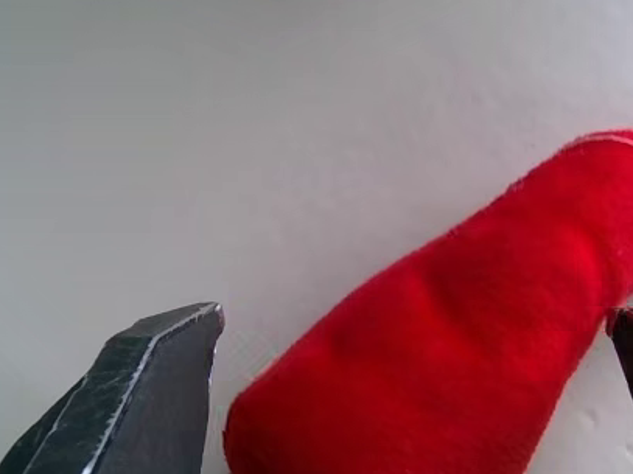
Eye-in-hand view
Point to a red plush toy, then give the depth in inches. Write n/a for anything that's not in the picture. <479, 348>, 3.9 inches
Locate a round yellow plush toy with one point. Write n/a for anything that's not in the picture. n/a
